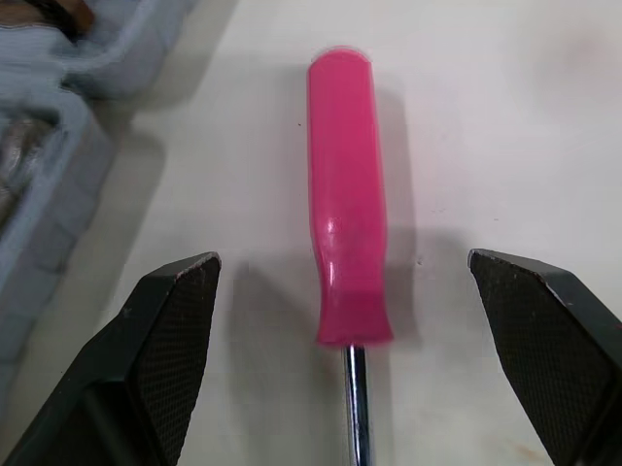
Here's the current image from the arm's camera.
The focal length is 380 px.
Tell me how far it is between point (369, 201) and the pink screwdriver located at (345, 244). In millimetres, please.
14 mm
What distance is point (415, 322) from the camera at in millimetres?
105 mm
the depth at the pink screwdriver located at (345, 244) in millimetres?
95 mm
Checking: how far is point (369, 201) from my camera right now in millimetres?
100 mm
How distant is point (127, 35) from point (256, 58) in millimetres?
43 mm
distance from camera to point (127, 35) in millimetres?
122 mm
Need to know how much deeper point (256, 58) is than point (74, 317). In millimetres, please.
33 mm
how far away is point (19, 375) from the camera in this shot
In millimetres, please.
101 mm
